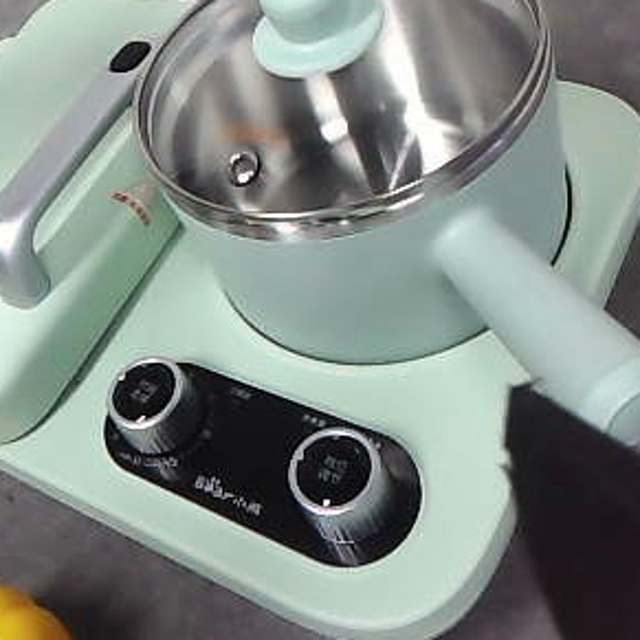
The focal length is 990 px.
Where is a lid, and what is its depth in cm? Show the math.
Pixel: (359, 71)
Endpoints: (147, 159), (537, 4)
Size in pixels = √((537 - 147)² + (159 - 4)²) = 420 px
Physical size ≈ 15.1 cm
Distance = focal length × physical size / size in pixels = 990 × 15.1 / 420 = 35.6 cm
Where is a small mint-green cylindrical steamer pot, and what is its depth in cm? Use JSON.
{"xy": [407, 60], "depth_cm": 35.4}
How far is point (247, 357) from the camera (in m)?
0.408
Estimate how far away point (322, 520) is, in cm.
33.4
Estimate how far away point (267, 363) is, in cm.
40.2
